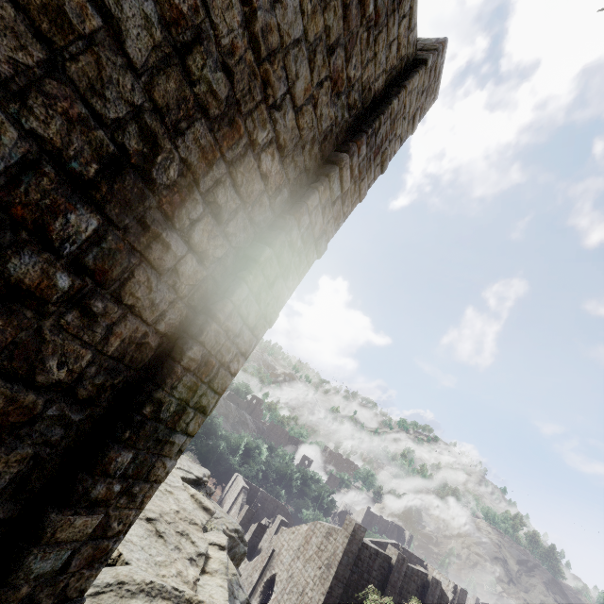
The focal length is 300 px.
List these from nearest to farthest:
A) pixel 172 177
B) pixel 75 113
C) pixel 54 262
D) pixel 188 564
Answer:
pixel 75 113 < pixel 54 262 < pixel 172 177 < pixel 188 564

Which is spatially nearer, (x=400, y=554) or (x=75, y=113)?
(x=75, y=113)

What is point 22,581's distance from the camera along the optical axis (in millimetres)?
2801

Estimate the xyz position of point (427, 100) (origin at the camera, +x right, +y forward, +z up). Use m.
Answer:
(3.05, 7.36, 4.91)

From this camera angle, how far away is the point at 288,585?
26.2 metres

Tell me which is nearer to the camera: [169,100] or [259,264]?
[169,100]

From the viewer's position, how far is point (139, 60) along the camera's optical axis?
2.40m

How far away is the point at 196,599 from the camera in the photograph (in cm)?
591

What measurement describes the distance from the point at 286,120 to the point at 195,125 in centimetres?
152

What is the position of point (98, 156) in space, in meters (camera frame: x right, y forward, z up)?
(-1.61, 2.40, 1.16)

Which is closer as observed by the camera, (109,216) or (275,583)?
(109,216)

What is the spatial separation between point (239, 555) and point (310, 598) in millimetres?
15492

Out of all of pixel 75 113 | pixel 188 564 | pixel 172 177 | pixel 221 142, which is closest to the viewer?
pixel 75 113

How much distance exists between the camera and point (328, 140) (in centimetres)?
506

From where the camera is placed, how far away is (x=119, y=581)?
5.41 metres

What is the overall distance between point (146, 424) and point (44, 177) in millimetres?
2635

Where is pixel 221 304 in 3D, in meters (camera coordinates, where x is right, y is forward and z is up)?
(-1.05, 3.94, -0.03)

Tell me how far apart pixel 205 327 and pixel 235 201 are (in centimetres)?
163

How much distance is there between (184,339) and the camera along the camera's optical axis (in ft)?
12.3

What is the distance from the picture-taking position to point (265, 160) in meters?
4.02

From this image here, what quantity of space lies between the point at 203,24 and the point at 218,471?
208ft

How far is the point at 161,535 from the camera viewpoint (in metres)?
7.88

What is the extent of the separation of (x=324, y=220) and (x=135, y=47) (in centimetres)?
353
